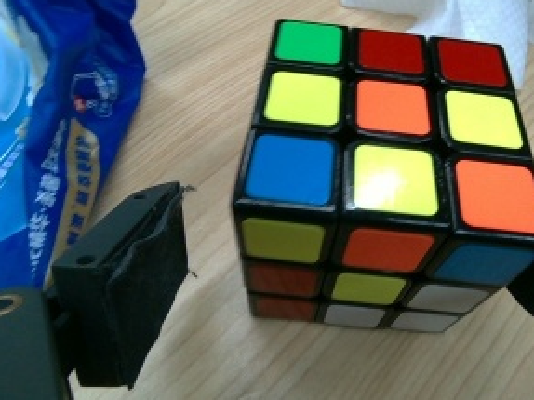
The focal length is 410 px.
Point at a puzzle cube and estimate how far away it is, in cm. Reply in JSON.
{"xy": [389, 216], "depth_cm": 6.2}
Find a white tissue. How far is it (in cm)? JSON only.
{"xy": [492, 8], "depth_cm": 18.6}
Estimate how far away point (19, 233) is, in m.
0.111
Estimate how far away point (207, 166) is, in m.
0.143
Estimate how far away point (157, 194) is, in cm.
8.7
